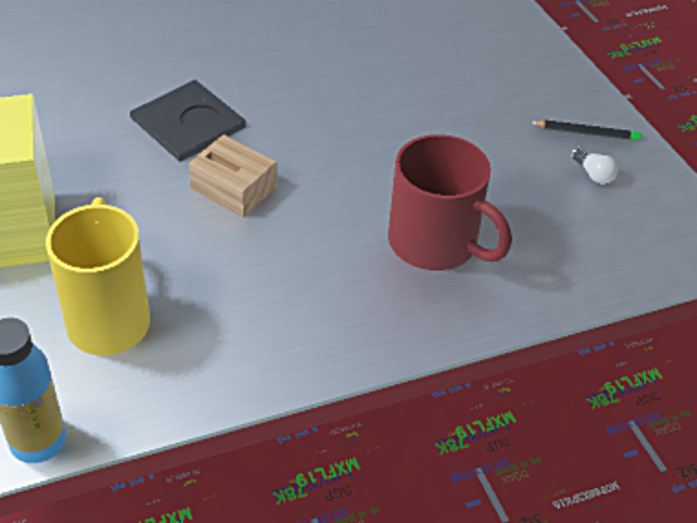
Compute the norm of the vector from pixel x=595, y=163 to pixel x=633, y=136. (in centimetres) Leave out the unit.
8
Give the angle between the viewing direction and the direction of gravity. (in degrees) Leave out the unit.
42
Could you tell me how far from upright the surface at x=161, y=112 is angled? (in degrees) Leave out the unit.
90
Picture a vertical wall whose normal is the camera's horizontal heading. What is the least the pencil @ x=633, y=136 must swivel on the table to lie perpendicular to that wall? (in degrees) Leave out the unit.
84
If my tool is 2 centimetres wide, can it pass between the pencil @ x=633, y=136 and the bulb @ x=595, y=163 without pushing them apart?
Yep.
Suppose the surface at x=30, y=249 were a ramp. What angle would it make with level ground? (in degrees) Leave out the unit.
90
